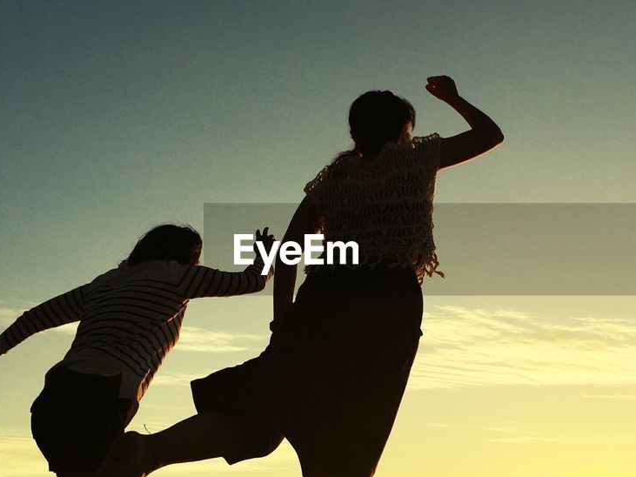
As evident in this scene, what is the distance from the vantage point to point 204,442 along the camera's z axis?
2550 mm

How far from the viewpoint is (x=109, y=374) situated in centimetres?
325

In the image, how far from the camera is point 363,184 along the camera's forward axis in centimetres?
286

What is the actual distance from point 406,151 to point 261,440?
3.31 feet

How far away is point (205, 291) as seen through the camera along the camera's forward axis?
131 inches

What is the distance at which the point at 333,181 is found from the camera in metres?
2.93

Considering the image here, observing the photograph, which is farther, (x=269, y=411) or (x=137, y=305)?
(x=137, y=305)

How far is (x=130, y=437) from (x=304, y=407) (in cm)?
50

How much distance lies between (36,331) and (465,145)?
6.46 feet

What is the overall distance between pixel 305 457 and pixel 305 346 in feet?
1.04

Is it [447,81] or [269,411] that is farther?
[447,81]

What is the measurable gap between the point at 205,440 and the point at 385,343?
1.94 feet

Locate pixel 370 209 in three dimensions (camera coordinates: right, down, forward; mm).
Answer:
(166, -92, 2821)

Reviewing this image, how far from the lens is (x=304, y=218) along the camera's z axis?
2993 mm

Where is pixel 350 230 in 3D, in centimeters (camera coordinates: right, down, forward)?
(10, -3, 283)

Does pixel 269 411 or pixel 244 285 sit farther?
pixel 244 285

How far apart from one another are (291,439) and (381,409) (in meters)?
0.27

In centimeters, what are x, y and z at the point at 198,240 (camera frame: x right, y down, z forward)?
(-48, 1, 362)

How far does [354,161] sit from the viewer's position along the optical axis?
115 inches

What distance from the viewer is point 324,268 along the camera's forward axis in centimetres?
277

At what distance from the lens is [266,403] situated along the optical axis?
257 centimetres
